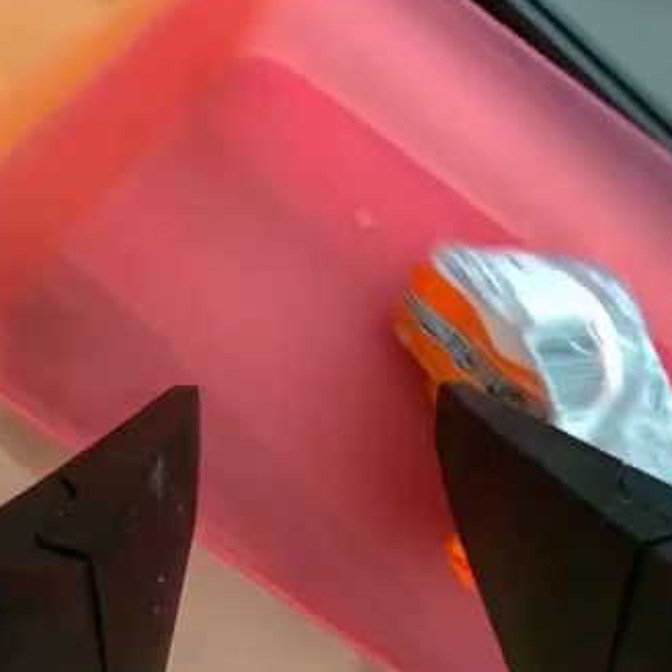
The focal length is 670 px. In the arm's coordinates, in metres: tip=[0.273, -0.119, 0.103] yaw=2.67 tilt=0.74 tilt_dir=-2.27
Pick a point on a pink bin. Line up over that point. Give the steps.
Pink bin: at (324, 126)
Spot straight below the gripper: (227, 486)
Gap right in the image ≈ 0.036 m
Gap up in the image ≈ 0.143 m
Image right, in the arm's axes = (cos(yaw), sin(yaw)) = (cos(2.67), sin(2.67)) = (-0.891, 0.454)
Image up, in the arm's axes = (-sin(yaw), cos(yaw)) = (-0.454, -0.891)
Move = gap right × image right + gap up × image up = 0.036 × (-0.891, 0.454) + 0.143 × (-0.454, -0.891) = (-0.097, -0.111) m
New position = tip + move = (0.273, -0.119) + (-0.097, -0.111) = (0.176, -0.230) m
Distance to move = √((-0.097)² + (-0.111)²) = 0.147 m
Lined up to begin with (within 0.02 m)? 0.147 ≥ 0.02, so no
